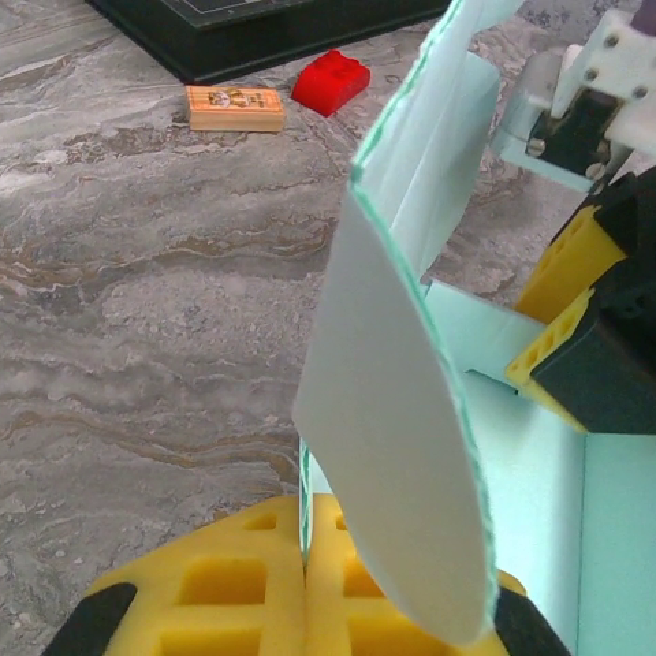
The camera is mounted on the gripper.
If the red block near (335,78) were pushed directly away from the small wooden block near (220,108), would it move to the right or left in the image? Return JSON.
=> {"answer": "right"}
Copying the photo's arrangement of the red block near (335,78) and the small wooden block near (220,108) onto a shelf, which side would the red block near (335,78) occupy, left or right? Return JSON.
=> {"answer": "right"}
